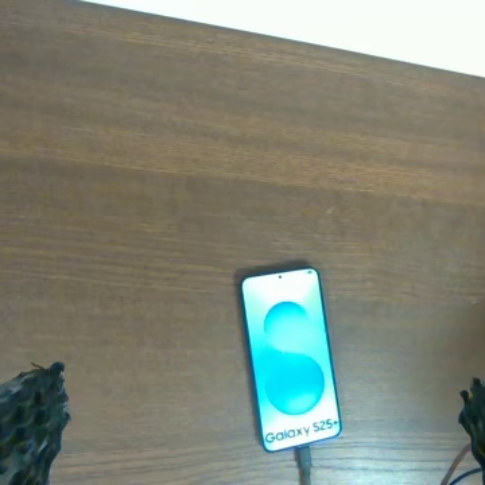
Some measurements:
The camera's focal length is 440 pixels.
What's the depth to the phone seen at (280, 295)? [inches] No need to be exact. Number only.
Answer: 16
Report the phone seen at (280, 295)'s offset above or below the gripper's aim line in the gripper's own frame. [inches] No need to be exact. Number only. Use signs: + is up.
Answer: -6
